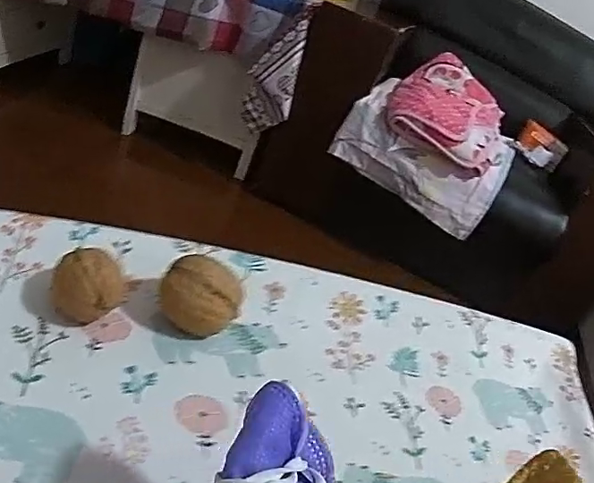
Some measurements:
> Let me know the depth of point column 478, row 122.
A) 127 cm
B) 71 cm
A) 127 cm
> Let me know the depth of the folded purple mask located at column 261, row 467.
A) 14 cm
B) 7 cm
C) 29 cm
A) 14 cm
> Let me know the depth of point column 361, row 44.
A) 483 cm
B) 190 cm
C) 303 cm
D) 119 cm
D) 119 cm
